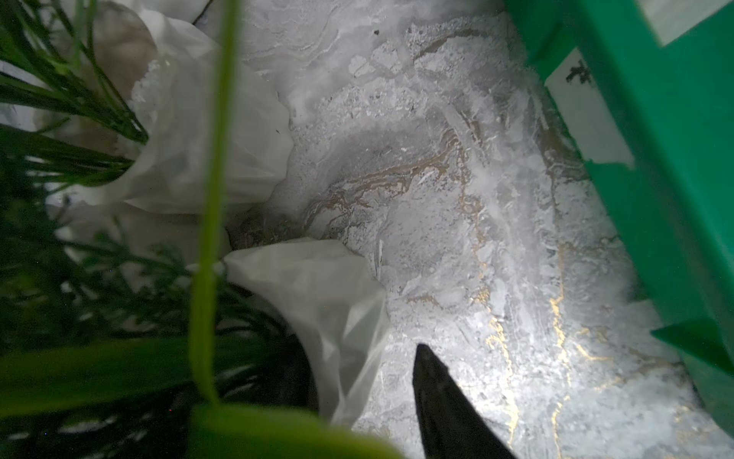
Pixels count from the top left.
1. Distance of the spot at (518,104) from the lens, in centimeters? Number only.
13.3
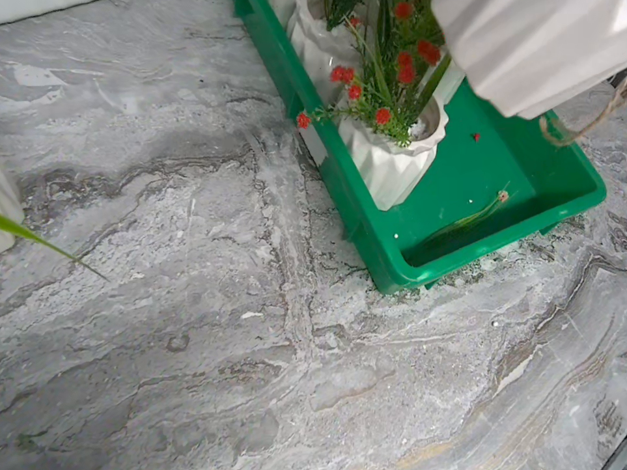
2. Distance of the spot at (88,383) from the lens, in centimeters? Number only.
28.4
